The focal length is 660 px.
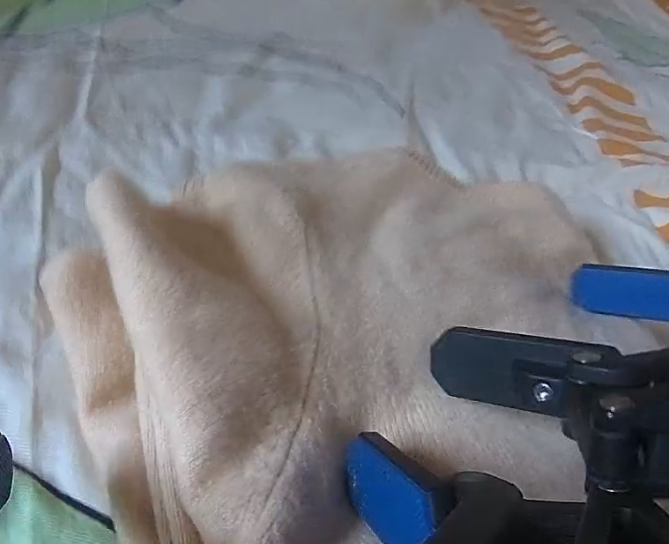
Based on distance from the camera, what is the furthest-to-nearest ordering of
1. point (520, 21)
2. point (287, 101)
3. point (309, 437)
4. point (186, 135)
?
point (520, 21), point (287, 101), point (186, 135), point (309, 437)

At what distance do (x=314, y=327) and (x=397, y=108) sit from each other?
0.725 ft

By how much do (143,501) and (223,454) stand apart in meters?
0.032

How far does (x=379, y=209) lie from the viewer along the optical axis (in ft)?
0.796

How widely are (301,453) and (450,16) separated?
1.602ft

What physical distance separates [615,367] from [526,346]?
2.6 centimetres

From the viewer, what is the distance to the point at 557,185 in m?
0.363

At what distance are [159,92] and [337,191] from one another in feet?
0.430

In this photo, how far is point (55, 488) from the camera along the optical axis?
150mm

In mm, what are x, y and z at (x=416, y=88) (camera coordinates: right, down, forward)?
(54, -113, 397)

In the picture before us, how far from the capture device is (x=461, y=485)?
0.102m

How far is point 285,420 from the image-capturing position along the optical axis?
152 mm

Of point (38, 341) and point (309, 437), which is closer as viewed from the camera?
point (309, 437)

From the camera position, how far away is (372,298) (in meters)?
0.201

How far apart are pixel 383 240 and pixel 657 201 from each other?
258mm

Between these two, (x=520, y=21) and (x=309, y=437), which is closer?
(x=309, y=437)

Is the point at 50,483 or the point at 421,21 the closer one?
the point at 50,483

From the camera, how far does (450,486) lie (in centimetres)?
10.5

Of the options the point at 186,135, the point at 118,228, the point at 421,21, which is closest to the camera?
the point at 118,228

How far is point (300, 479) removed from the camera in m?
0.140

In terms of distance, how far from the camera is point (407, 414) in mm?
168

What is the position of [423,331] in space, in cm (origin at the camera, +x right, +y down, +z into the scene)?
(2.7, 1.8, 19.8)

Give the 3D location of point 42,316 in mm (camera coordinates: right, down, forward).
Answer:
(-91, 14, 192)
